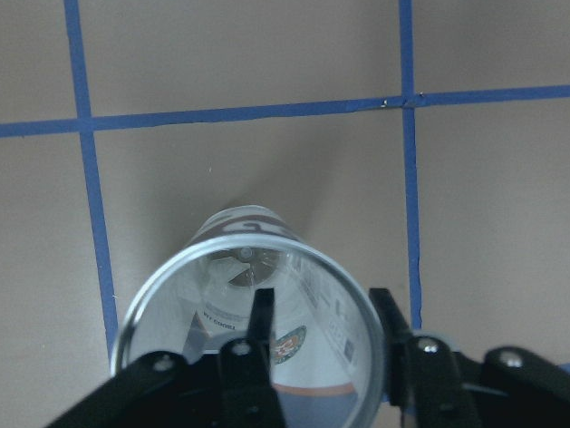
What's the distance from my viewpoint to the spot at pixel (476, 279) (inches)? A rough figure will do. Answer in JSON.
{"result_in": 14}
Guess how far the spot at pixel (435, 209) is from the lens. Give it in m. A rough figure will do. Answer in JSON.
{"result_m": 0.34}
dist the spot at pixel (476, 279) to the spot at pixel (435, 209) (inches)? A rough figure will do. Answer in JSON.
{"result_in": 3}
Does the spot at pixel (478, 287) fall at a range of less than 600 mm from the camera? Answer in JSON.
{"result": true}
